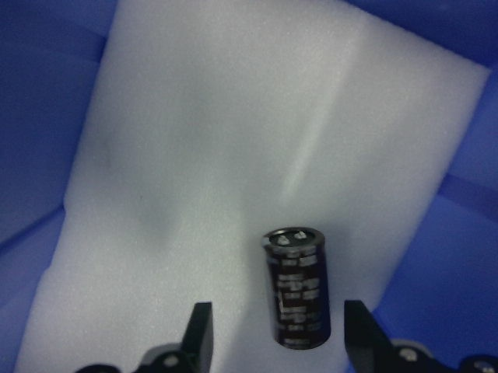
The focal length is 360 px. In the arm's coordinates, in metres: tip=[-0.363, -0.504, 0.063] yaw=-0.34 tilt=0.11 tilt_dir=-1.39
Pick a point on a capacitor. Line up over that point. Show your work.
Capacitor: pixel (298, 289)
Going straight down, the gripper lands at: (267, 272)
Offset right in the image ≈ 0.017 m
Offset up in the image ≈ -0.008 m
Image right, in the arm's axes = (cos(yaw), sin(yaw)) = (cos(-0.34), sin(-0.34)) = (0.943, -0.333)
Image up, in the arm's axes = (-sin(yaw), cos(yaw)) = (0.333, 0.943)
Move = offset right · image right + offset up · image up = 0.017 · (0.943, -0.333) + (-0.008) · (0.333, 0.943) = (0.013, -0.013) m
Target = tip + move = (-0.363, -0.504) + (0.013, -0.013) = (-0.350, -0.517) m
Distance to move = √(0.013² + (-0.013)²) = 0.018 m
Lined up already (within 0.02 m)? 0.018 < 0.02, so yes
